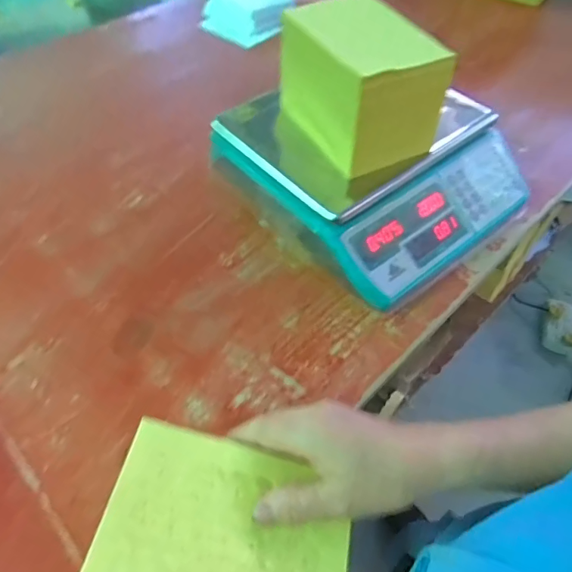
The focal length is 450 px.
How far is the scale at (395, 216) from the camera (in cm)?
58.5
